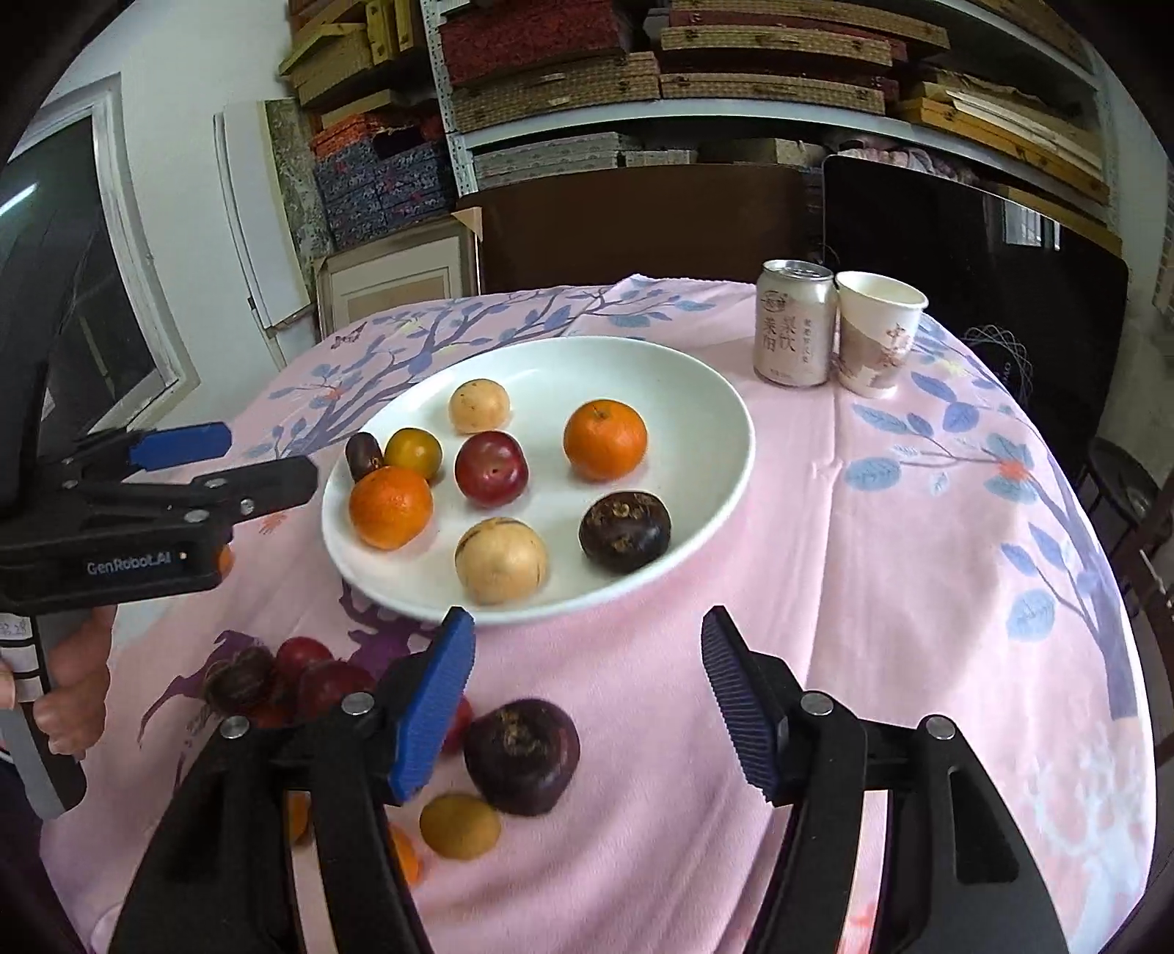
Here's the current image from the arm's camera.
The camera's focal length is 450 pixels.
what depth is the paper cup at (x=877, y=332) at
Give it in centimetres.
25.5 cm
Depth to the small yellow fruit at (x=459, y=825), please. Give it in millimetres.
120 mm
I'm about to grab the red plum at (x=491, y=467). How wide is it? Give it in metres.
0.039 m
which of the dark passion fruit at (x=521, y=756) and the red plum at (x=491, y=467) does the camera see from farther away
the red plum
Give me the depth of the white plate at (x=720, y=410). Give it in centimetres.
25.9 cm
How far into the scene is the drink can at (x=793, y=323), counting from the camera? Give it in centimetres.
28.2 cm
